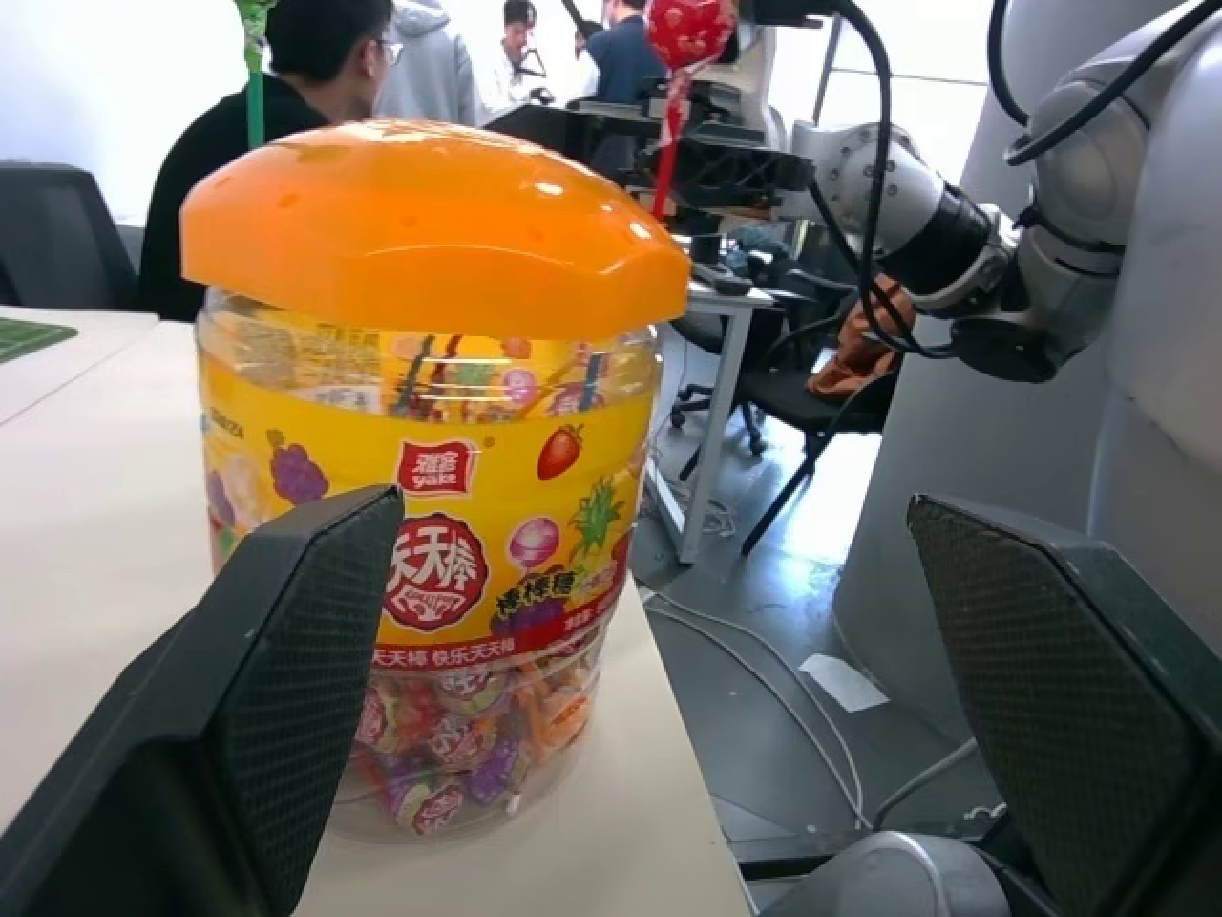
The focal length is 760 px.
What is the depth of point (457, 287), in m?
0.160
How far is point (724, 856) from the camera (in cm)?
25.8
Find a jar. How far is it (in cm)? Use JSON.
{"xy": [434, 300], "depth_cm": 16.0}
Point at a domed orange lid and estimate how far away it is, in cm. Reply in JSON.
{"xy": [375, 224], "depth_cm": 16.0}
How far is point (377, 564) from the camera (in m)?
0.093
